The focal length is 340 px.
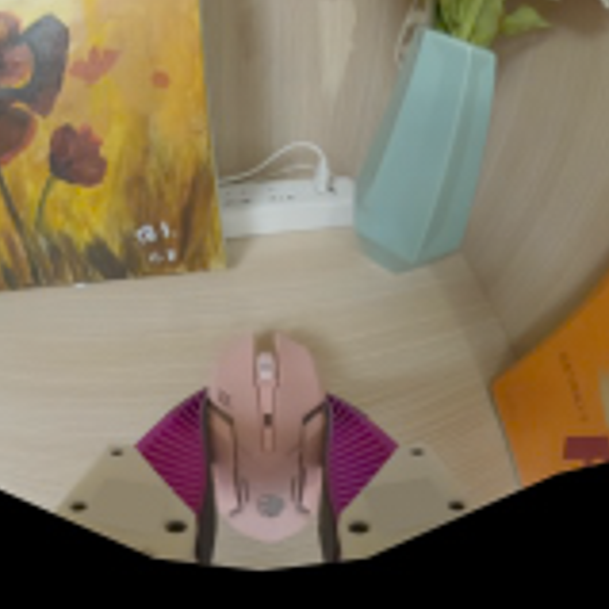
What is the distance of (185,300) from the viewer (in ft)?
0.82

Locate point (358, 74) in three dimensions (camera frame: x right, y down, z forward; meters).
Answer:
(0.057, -0.210, 0.256)

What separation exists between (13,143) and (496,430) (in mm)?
412

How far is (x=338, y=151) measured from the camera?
1.046 ft

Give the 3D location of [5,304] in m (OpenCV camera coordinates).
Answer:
(-0.278, 0.010, 0.221)

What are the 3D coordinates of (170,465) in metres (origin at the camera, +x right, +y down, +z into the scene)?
(-0.041, 0.054, 0.094)

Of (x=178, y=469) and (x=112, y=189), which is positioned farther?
(x=112, y=189)

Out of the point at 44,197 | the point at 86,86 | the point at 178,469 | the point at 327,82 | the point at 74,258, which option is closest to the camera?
the point at 178,469

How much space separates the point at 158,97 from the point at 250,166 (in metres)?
0.15

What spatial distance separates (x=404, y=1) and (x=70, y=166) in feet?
1.04

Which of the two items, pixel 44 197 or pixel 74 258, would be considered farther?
pixel 74 258

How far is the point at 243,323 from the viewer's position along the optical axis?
0.810ft

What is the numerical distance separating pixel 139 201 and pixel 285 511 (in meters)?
0.21

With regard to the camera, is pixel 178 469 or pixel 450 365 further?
pixel 450 365

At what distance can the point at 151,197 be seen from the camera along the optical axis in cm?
20.4

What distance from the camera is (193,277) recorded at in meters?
0.26

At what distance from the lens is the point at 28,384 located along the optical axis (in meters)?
0.19

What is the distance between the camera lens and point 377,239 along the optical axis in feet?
0.83

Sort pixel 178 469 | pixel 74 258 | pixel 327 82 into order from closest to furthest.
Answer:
pixel 178 469 → pixel 74 258 → pixel 327 82

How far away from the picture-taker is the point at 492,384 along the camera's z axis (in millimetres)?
230

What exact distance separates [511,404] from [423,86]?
22.6 cm

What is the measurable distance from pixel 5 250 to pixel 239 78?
255mm

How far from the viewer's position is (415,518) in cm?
7.1
